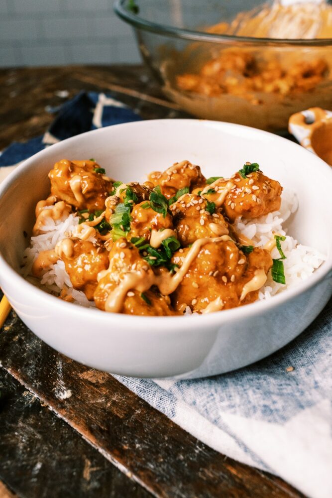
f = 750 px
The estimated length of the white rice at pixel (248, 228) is 16 centimetres.
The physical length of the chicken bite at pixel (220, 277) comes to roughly 5 centimetres.
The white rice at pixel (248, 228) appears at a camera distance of 40 centimetres.
